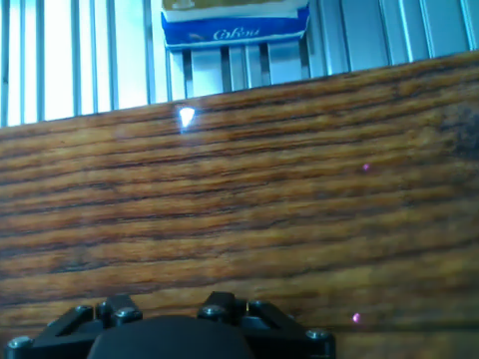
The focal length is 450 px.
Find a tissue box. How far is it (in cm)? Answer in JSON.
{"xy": [213, 24], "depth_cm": 43.0}
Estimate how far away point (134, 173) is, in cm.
45.3
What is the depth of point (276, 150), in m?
0.44
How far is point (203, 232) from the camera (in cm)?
43.4
